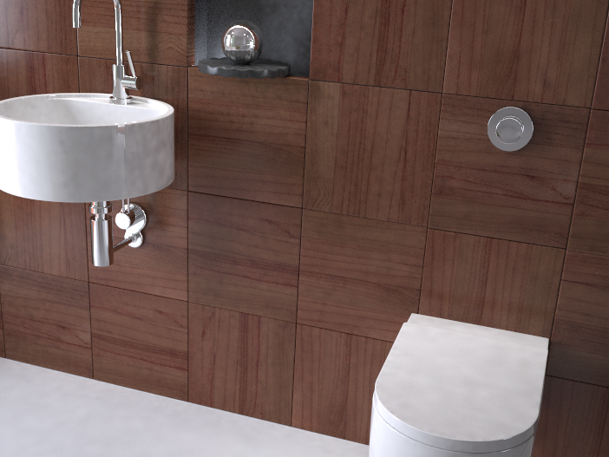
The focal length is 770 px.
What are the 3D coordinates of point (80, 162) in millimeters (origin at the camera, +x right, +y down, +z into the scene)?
(-473, -139, 1630)

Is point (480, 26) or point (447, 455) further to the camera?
point (480, 26)

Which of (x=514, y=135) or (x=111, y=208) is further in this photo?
(x=111, y=208)

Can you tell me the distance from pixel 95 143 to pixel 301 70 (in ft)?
1.88

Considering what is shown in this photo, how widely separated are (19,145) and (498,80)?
3.39 feet

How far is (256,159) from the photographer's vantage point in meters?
1.92

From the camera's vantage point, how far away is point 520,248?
1.76 metres

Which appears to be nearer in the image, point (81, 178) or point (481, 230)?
point (81, 178)

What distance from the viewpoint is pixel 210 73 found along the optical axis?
5.85 ft

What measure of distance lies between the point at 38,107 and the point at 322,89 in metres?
0.71

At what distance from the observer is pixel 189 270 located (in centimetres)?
208

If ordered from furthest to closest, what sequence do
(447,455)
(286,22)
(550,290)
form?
(286,22) > (550,290) > (447,455)

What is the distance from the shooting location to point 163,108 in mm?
1885

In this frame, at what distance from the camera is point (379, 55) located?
1742 millimetres

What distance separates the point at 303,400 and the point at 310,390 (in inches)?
1.6

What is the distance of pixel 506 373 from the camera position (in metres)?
1.58

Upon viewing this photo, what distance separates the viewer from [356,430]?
2054mm

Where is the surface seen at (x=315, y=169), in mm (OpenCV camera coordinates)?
(26, -143, 1874)

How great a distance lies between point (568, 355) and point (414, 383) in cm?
48

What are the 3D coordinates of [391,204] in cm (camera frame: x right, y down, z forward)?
(21, -6, 184)

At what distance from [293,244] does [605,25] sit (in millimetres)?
874

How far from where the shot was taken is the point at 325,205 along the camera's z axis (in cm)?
189

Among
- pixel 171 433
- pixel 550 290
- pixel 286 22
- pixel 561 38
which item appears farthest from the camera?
pixel 171 433
